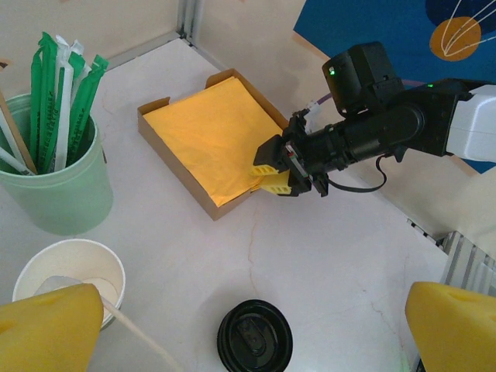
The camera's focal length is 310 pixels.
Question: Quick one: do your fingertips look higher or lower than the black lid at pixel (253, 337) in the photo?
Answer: higher

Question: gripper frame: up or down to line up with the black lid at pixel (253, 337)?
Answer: down

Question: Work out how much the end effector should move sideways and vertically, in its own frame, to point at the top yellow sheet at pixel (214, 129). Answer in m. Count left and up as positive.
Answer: 0.062, -0.066

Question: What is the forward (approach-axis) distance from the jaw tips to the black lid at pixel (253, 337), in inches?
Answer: 7.5

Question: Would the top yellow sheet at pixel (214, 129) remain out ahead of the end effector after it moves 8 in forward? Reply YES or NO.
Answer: YES

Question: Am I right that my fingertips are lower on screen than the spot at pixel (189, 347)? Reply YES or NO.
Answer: NO

